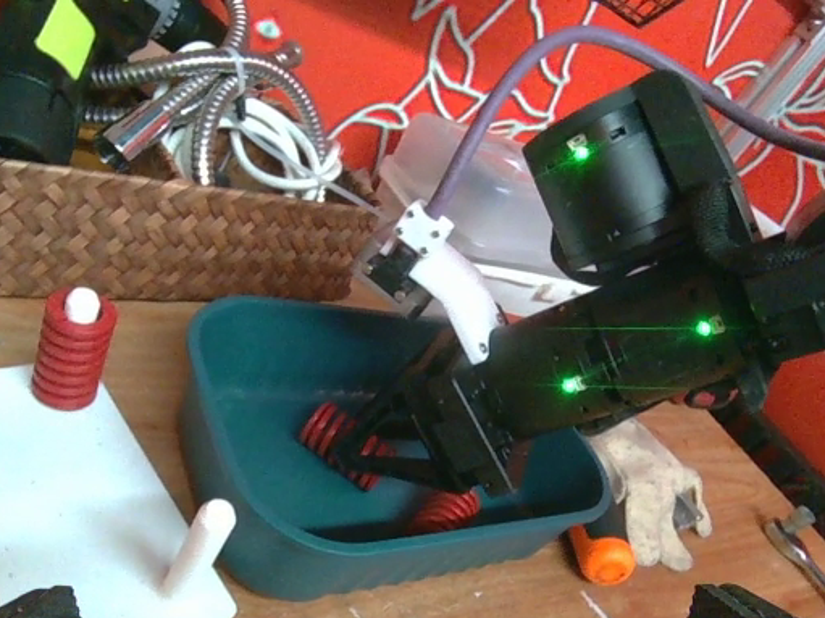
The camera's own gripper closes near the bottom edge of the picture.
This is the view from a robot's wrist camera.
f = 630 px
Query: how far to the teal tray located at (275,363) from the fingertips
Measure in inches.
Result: 11.6 in.
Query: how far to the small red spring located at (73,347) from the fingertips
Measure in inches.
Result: 9.0 in.
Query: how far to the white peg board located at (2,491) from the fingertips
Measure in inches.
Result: 8.8 in.
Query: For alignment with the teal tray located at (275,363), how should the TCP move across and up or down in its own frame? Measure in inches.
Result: 2.6 in left / 3.0 in down.
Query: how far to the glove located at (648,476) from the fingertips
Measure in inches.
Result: 16.8 in.
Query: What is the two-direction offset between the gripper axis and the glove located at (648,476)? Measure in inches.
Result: 7.8 in right / 7.3 in down.
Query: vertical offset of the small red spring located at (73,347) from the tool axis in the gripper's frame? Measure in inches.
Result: 1.1 in down.
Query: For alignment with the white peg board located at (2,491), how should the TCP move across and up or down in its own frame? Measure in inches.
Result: 6.2 in left / 3.0 in down.
